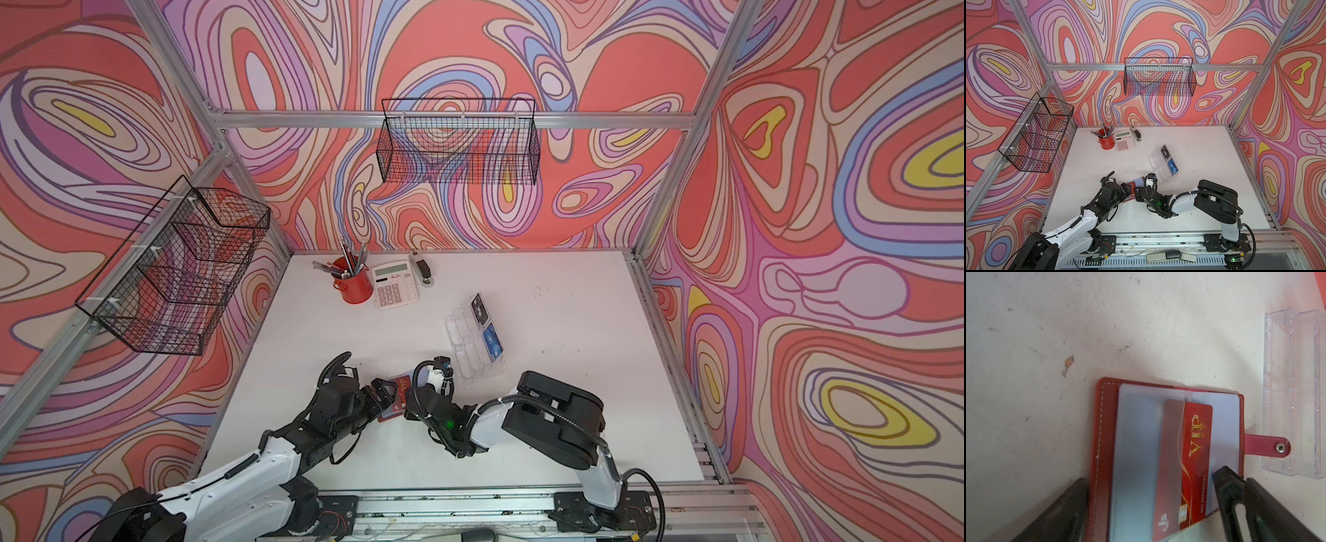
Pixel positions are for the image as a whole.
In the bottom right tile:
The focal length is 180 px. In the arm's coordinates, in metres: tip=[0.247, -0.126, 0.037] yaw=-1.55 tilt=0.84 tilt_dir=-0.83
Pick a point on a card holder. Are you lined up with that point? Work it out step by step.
Card holder: pixel (1105, 424)
Spot straight below the gripper: (1141, 478)
Gap right in the image: about -0.022 m
Gap up in the image: about 0.032 m
Image right, in the arm's axes = (cos(yaw), sin(yaw)) = (cos(-1.55), sin(-1.55)) = (0.021, -1.000)
Image up, in the arm's axes = (-sin(yaw), cos(yaw)) = (1.000, 0.021)
Move = gap right * image right + gap up * image up = -0.022 * (0.021, -1.000) + 0.032 * (1.000, 0.021) = (0.032, 0.023) m
New position = tip + move = (0.247, -0.126) + (0.032, 0.023) = (0.279, -0.103) m
Distance to move = sqrt(0.032^2 + 0.023^2) = 0.039 m
Lined up (within 0.02 m)? 0.039 >= 0.02, so no
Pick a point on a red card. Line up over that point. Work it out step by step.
Red card: pixel (1196, 441)
Spot straight below the gripper: (1141, 478)
Gap right in the image: about 0.048 m
Gap up in the image: about 0.015 m
Image right, in the arm's axes = (cos(yaw), sin(yaw)) = (cos(-1.55), sin(-1.55)) = (0.021, -1.000)
Image up, in the arm's axes = (-sin(yaw), cos(yaw)) = (1.000, 0.021)
Move = gap right * image right + gap up * image up = 0.048 * (0.021, -1.000) + 0.015 * (1.000, 0.021) = (0.016, -0.048) m
New position = tip + move = (0.247, -0.126) + (0.016, -0.048) = (0.263, -0.174) m
Distance to move = sqrt(0.016^2 + (-0.048)^2) = 0.051 m
Lined up before moving (within 0.02 m)? 0.051 >= 0.02, so no
